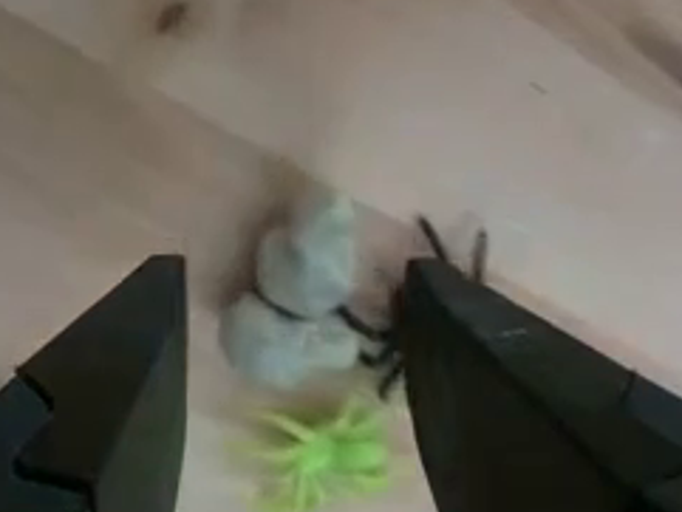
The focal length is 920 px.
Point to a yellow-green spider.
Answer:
(315,456)

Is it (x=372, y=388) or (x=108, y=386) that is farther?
(x=372, y=388)

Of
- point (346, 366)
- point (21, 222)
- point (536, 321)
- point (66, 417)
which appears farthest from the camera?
point (346, 366)

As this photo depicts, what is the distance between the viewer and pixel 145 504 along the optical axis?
7.7 centimetres

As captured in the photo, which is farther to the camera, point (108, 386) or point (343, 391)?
point (343, 391)

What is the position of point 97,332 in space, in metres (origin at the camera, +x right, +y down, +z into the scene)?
(-0.022, 0.007, 0.083)

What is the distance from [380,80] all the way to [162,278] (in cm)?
4.1

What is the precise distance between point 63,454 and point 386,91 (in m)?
0.071

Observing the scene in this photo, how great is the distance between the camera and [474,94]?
0.123m

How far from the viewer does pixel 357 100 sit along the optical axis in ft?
0.392

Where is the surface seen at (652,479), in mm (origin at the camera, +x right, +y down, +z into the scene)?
(20, 15, 66)

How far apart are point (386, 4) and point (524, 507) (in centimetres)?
6.1

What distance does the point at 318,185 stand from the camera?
0.412 feet

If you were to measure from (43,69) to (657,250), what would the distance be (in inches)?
3.71

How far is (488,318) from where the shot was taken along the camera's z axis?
92mm

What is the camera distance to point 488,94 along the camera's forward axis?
0.405 ft

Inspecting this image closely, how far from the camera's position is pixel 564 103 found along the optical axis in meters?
0.127

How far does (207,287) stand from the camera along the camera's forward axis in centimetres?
13.1
